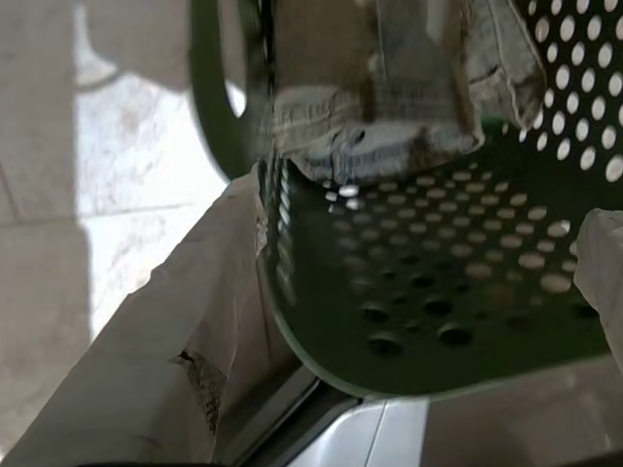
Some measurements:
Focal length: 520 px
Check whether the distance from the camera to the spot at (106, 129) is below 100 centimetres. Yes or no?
yes
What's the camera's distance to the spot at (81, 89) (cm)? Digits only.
49.3
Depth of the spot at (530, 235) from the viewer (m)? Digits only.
0.365
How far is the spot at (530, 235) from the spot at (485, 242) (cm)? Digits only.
3.4
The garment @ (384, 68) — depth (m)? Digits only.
0.357
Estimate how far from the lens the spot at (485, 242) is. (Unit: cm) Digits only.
36.8
